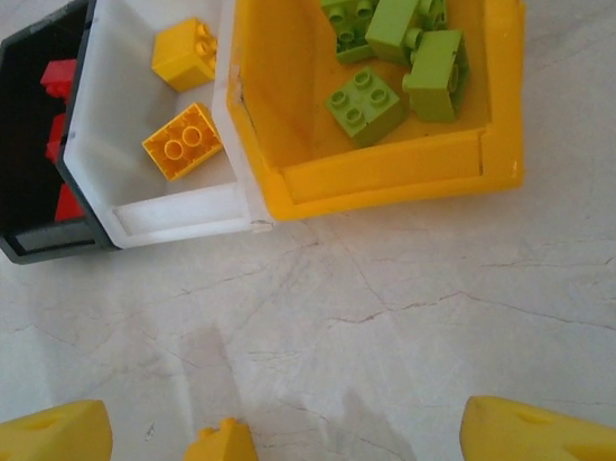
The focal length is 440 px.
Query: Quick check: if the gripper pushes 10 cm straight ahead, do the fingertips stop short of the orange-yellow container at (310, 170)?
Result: Yep.
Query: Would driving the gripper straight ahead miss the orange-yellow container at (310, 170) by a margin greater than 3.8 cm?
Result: Nope.
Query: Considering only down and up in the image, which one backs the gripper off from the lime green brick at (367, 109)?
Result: down
